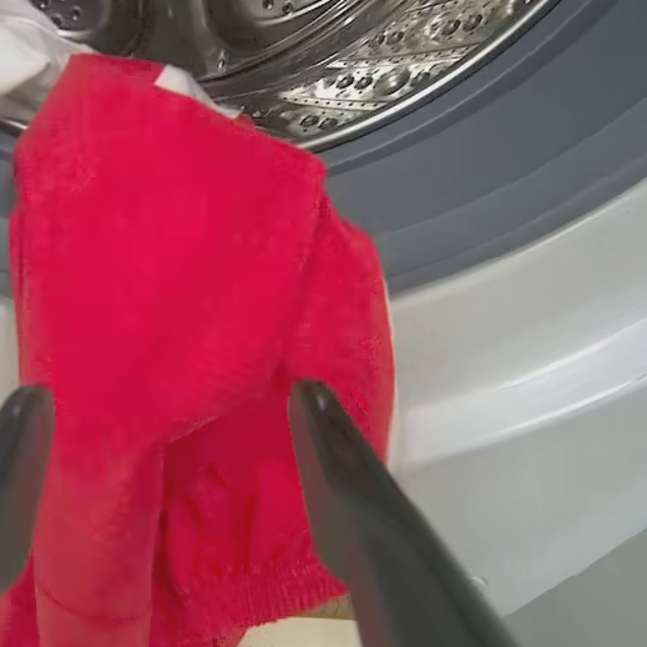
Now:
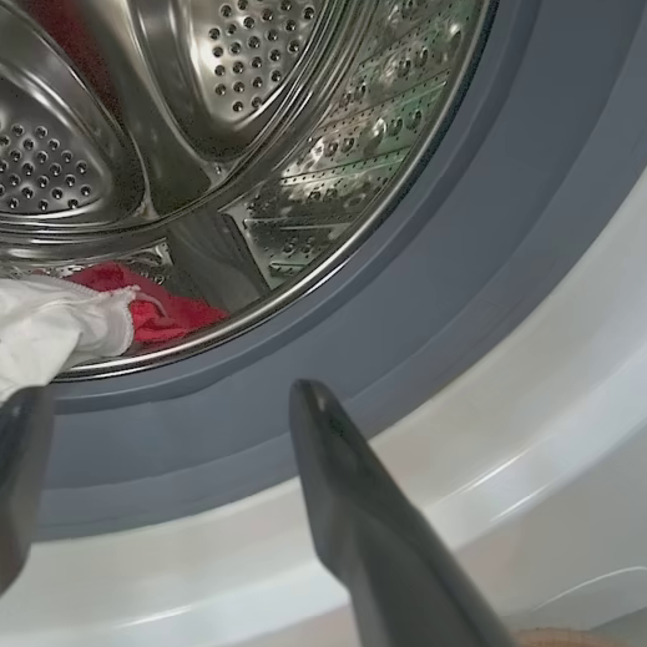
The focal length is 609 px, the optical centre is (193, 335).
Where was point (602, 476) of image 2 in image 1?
[517, 456]
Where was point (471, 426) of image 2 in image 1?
[426, 347]
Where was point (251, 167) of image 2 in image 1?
[257, 71]
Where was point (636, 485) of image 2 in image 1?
[540, 479]
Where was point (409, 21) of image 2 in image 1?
out of view
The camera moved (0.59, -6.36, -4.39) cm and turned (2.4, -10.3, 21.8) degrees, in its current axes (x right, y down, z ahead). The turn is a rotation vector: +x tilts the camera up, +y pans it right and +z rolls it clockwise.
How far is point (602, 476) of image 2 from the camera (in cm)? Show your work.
In image 1: (517, 456)
Lens distortion: too large to triangulate
Depth by eye ≈ 26.2 cm
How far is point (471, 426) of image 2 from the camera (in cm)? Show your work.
In image 1: (426, 347)
Lens distortion: small
Corrected for the turn = (426, 347) rotated by (-2.4, 10.3, -21.8) degrees = (550, 257)
Disparity in y = 257 - 426 = -169 px
Pixels from centre = 257 - 335 = -78 px
Depth = (focal length · move down - pixels from centre · move ahead) / disparity = (609 · (-6.36) - (-78) · (-4.39)) / (-169) = (-3873.24 - 342.42) / (-169) = -4215.66 / (-169) = 24.9 cm
